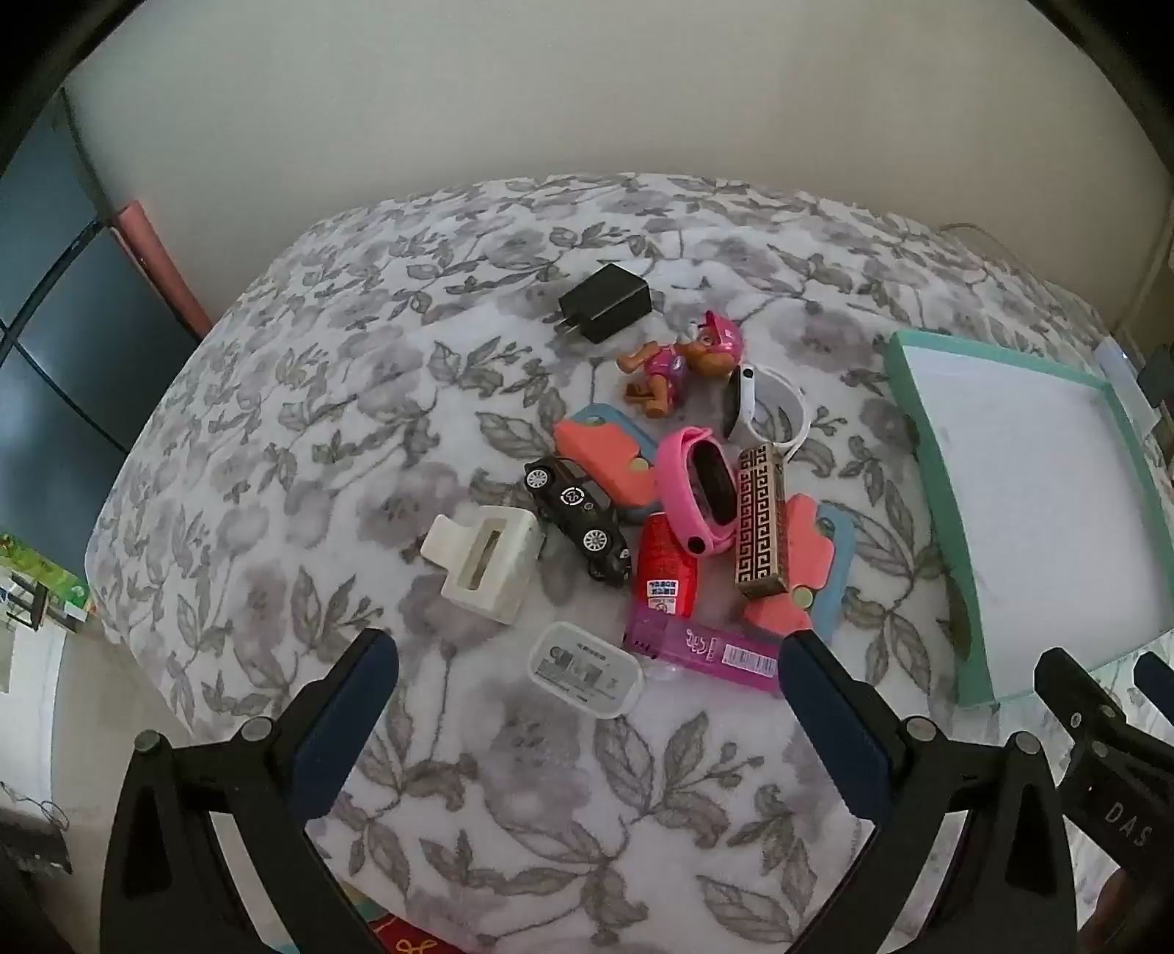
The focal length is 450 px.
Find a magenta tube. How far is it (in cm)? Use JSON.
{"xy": [715, 649], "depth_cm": 17.4}
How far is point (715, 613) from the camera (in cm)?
20.2
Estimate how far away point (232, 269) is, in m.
0.785
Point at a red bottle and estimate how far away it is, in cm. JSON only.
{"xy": [664, 561], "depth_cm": 19.9}
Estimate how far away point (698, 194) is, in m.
0.392
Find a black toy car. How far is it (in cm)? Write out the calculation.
Location: (580, 517)
Edges: (535, 461), (630, 578)
Size in pixels = √((630 - 535)² + (578 - 461)²) = 151 px
Actual size ≈ 7.2 cm
Distance from the camera = focal length × actual size / size in pixels = 450 × 7.2 / 151 = 21.5 cm
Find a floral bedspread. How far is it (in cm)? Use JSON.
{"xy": [308, 411], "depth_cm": 31.8}
